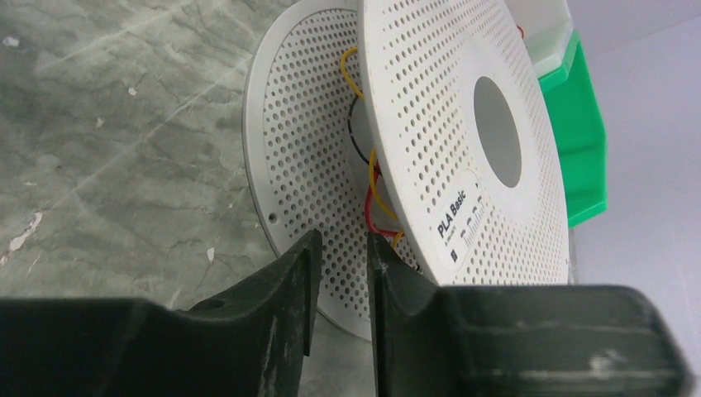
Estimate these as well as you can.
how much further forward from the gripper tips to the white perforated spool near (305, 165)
Around 3.4 centimetres.
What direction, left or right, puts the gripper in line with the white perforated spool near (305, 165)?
Left.
